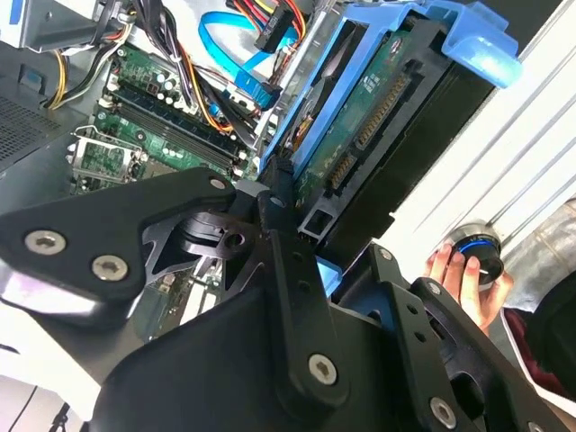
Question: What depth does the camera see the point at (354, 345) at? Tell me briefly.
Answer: Along the camera's viewing axis, the point at (354, 345) is 8.1 cm out.

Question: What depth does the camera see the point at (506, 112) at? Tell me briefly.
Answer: Along the camera's viewing axis, the point at (506, 112) is 38.6 cm out.

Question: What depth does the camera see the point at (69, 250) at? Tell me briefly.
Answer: Along the camera's viewing axis, the point at (69, 250) is 6.4 cm out.

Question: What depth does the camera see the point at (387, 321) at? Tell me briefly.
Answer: Along the camera's viewing axis, the point at (387, 321) is 8.9 cm out.

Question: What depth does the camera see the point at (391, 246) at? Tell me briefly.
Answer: Along the camera's viewing axis, the point at (391, 246) is 48.2 cm out.

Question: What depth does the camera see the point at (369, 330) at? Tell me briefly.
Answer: Along the camera's viewing axis, the point at (369, 330) is 8.8 cm out.

